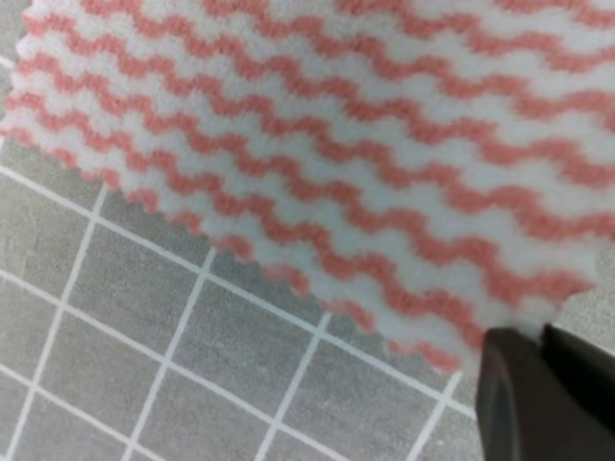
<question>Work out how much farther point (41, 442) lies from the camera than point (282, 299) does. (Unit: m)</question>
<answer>0.033</answer>
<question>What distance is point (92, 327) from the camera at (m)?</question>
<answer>0.229</answer>
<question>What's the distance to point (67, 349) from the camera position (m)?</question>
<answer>0.233</answer>
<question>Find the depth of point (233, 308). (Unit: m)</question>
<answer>0.214</answer>
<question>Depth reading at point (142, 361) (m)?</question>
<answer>0.227</answer>
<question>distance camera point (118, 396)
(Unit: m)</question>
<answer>0.231</answer>
